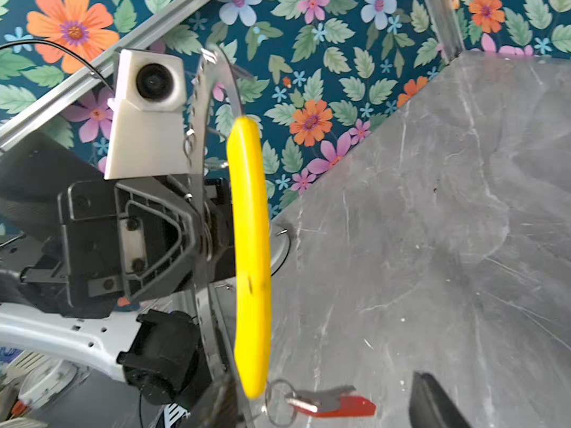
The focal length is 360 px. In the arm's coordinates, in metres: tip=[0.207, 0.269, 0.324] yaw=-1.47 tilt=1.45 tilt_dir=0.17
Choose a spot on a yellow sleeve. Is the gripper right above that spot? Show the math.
Yellow sleeve: pixel (250, 253)
Where the gripper would land: below the picture
Gap right in the picture ≈ -0.007 m
Gap up in the picture ≈ 0.025 m
Picture right, in the arm's axes = (cos(yaw), sin(yaw)) = (cos(-1.47), sin(-1.47)) = (0.101, -0.995)
Picture up, in the arm's axes = (-sin(yaw), cos(yaw)) = (0.995, 0.101)
Move = gap right × picture right + gap up × picture up = -0.007 × (0.101, -0.995) + 0.025 × (0.995, 0.101) = (0.024, 0.009) m
Target = tip + move = (0.207, 0.269) + (0.024, 0.009) = (0.231, 0.278) m
Length of the move = √(0.024² + 0.009²) = 0.026 m
Lined up (within 0.02 m)? 0.026 ≥ 0.02, so no
